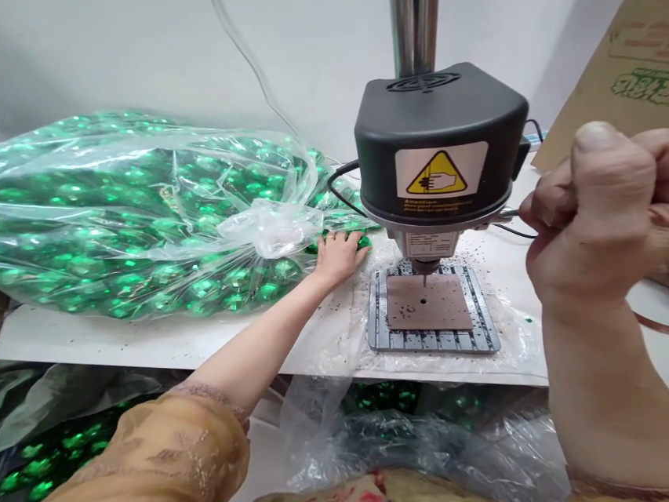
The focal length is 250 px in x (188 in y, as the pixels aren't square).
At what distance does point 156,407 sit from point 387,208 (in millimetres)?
291

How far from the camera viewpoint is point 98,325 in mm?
549

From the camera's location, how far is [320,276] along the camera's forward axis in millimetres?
374

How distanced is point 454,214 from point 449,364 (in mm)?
304

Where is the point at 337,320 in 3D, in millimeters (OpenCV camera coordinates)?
(8, 152, 408)

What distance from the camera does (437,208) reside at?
12.6cm

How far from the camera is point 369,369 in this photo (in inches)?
13.19

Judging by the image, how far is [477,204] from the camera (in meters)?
0.12

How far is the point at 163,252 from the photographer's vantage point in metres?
0.40

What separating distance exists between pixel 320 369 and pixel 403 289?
195mm

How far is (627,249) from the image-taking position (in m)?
0.09

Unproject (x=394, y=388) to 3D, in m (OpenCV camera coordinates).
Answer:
(0.153, 0.457, 0.607)

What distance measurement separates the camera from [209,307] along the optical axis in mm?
443

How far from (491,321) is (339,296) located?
0.24 m

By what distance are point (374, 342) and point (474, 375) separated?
0.443 ft

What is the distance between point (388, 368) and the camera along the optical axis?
0.33m

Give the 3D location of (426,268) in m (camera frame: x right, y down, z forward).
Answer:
(0.098, 0.024, 0.250)
